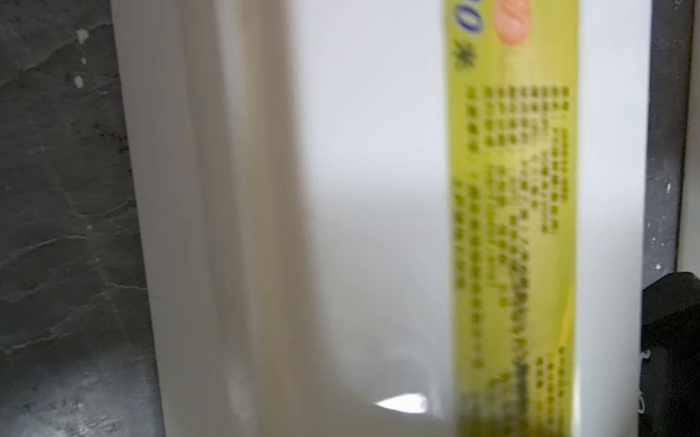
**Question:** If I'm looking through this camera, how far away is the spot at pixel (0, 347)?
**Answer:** 0.120 m

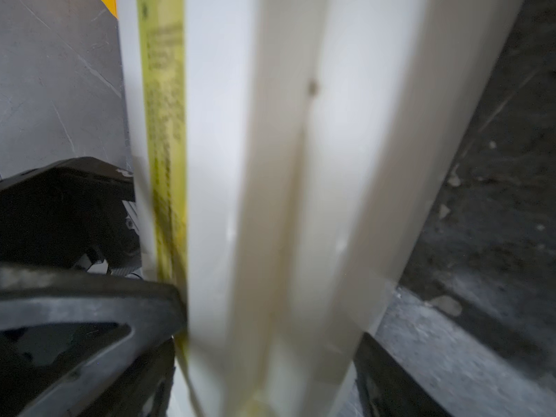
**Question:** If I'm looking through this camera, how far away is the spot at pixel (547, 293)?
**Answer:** 0.081 m

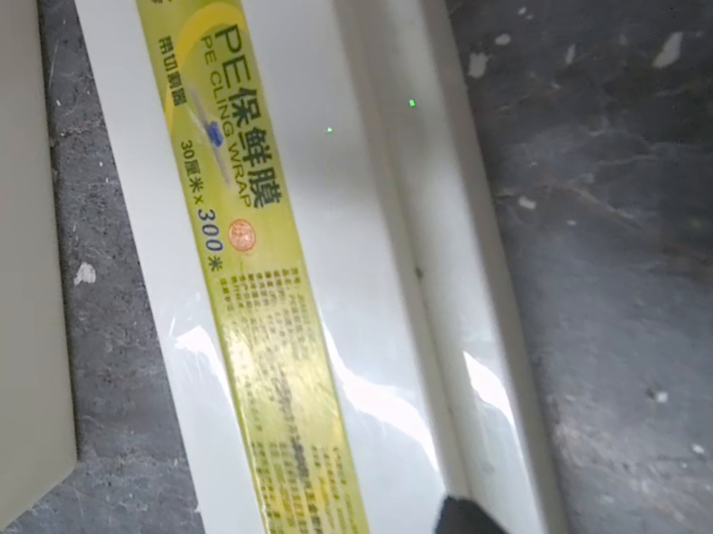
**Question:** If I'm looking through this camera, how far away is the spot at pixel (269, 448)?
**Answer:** 0.168 m

